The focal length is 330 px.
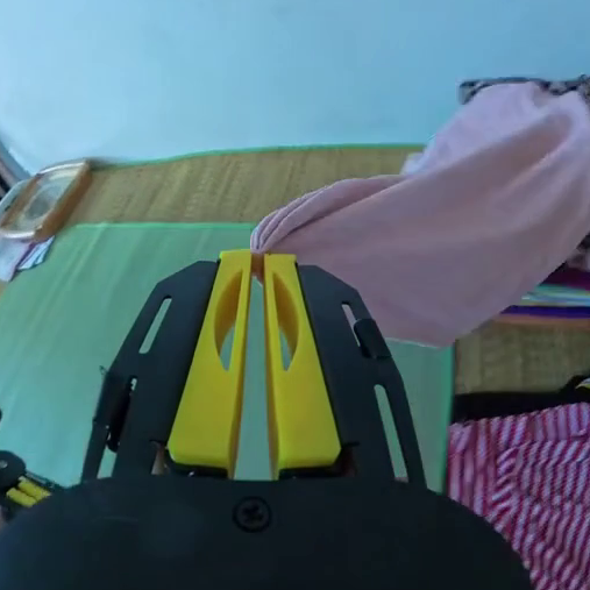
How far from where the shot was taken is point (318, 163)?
2.791 feet

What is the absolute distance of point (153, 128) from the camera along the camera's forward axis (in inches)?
36.28

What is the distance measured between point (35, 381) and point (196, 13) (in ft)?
3.34

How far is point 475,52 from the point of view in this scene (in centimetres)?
55.8

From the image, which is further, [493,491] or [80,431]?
[80,431]

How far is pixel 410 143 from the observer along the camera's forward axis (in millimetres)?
819

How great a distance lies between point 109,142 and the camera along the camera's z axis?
1.00m

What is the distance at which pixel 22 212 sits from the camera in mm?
1035

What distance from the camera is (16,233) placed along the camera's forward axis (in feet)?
3.07

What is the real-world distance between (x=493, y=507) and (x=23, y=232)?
1.49m

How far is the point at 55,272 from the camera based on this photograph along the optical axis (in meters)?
0.86

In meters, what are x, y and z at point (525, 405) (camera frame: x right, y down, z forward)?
(0.373, 0.183, 0.447)

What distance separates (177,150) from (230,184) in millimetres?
308

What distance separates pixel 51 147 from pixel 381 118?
1.32 metres

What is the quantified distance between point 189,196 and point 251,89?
356 mm

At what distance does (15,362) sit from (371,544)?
1.05 metres

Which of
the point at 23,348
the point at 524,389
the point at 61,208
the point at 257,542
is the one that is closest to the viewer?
the point at 257,542

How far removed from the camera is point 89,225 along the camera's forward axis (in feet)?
3.08

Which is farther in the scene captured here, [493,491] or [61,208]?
[61,208]

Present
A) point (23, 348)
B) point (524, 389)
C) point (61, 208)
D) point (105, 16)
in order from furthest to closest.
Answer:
point (61, 208)
point (23, 348)
point (105, 16)
point (524, 389)

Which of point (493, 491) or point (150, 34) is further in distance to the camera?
point (150, 34)

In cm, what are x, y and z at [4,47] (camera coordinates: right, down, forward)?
(-99.6, -84.6, 62.1)

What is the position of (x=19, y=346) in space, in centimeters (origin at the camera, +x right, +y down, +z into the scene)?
(-79.4, 17.2, 73.6)
